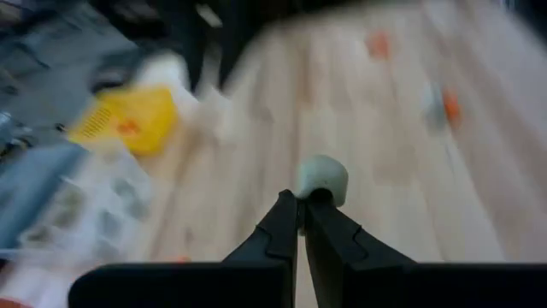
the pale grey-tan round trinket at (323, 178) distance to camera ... 10 centimeters.
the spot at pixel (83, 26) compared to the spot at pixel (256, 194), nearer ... The spot at pixel (256, 194).
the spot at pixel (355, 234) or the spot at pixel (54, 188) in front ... The spot at pixel (355, 234).
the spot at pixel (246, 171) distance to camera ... 37 centimeters.
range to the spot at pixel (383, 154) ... 32 centimeters.
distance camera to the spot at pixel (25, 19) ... 425 centimeters.
